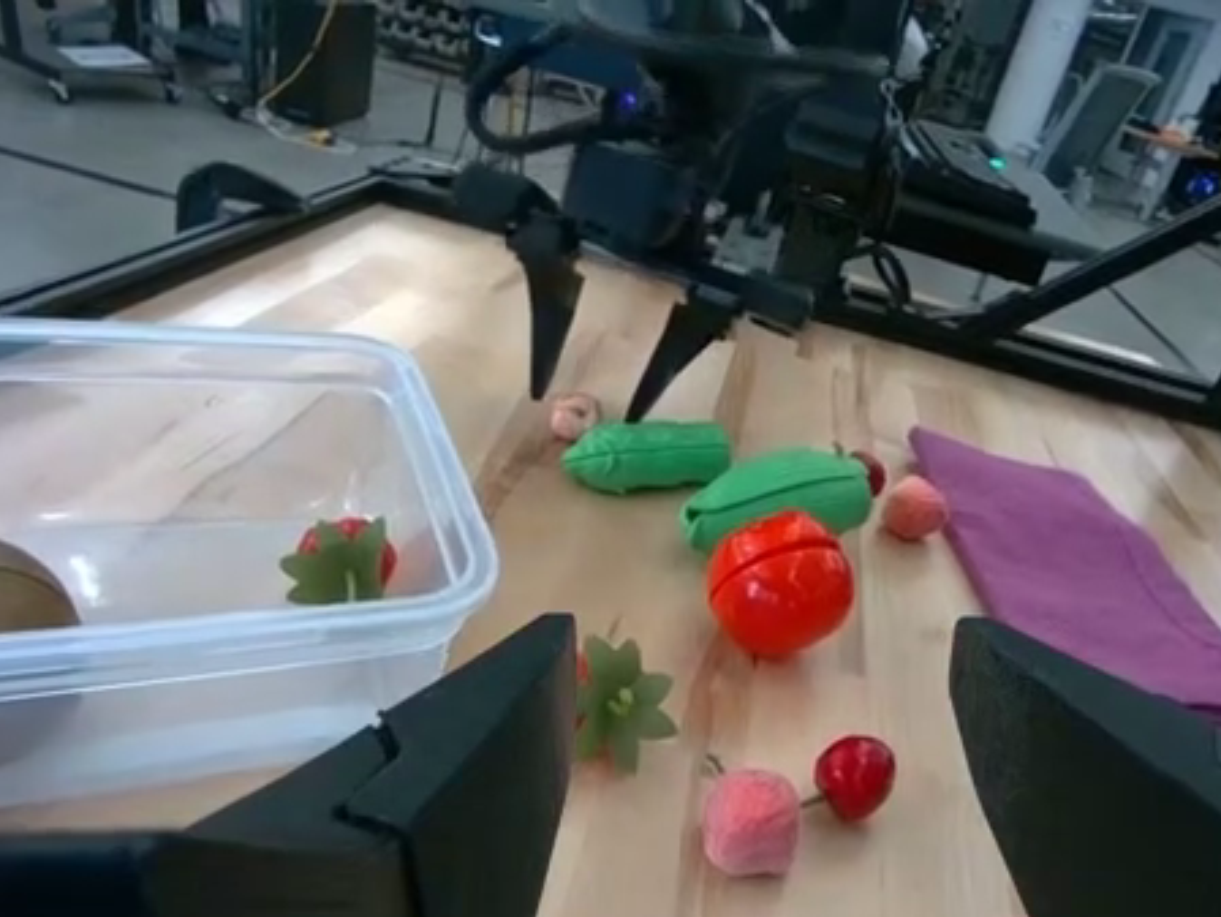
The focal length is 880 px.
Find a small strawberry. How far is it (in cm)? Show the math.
Location: (349, 559)
Opposite edges: (281, 566), (394, 556)
Size in pixels = √((394 - 281)² + (566 - 556)²) = 113 px
True size ≈ 3.5 cm
Depth = focal length × true size / size in pixels = 880 × 3.5 / 113 = 27.3 cm
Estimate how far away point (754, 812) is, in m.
0.23
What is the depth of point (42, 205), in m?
1.70
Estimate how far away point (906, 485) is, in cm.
40.8
